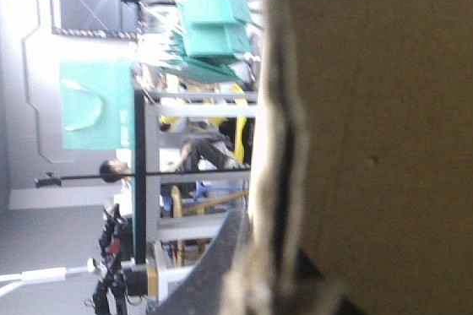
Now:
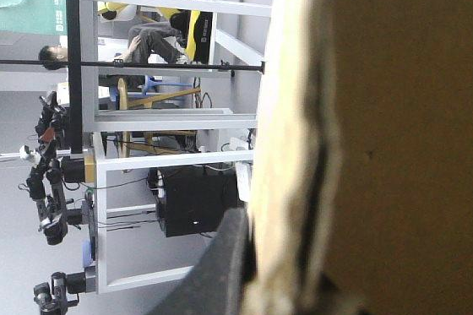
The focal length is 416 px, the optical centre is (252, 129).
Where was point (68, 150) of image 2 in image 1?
[132, 261]
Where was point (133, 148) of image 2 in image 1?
[187, 257]
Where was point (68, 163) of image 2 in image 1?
[132, 275]
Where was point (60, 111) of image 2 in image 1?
[122, 222]
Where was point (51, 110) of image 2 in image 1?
[114, 221]
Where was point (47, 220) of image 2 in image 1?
out of view
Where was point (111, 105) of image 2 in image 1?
[166, 213]
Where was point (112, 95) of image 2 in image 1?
[166, 203]
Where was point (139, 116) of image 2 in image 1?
[194, 223]
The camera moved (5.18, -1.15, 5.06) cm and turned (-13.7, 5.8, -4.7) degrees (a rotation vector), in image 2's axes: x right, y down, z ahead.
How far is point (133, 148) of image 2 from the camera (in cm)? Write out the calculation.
In image 1: (187, 257)
Lens distortion: small
Corrected for the turn = (187, 257) rotated by (13.7, -5.8, 4.7) degrees = (140, 148)
Parallax in x = 140 − 133 = 7 px, too small to triangulate
Depth by eye ≈ 353.1 cm
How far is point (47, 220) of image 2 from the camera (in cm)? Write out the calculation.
In image 1: out of view, so can't triangulate
Depth by eye ≈ 217.7 cm
